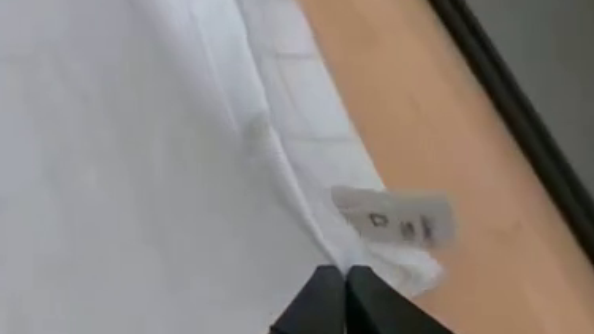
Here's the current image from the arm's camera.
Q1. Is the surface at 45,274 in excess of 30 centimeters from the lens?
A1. Yes.

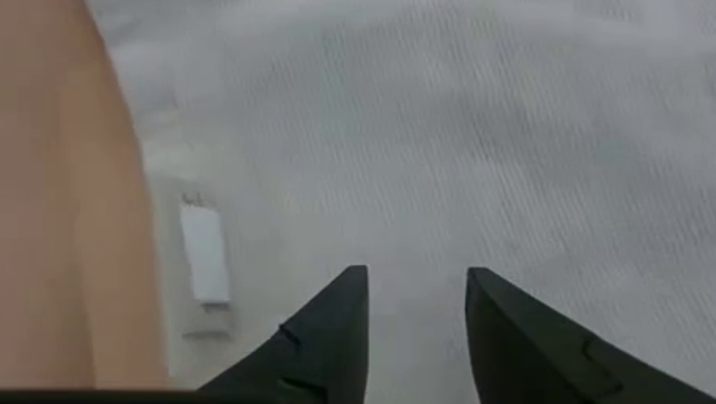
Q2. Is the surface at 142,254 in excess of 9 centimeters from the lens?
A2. Yes.

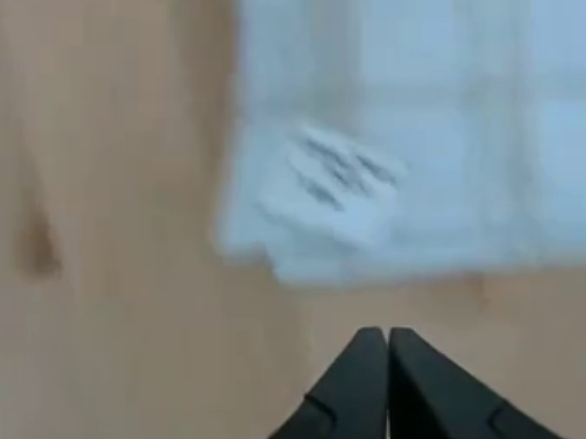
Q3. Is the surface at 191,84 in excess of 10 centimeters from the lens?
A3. Yes.

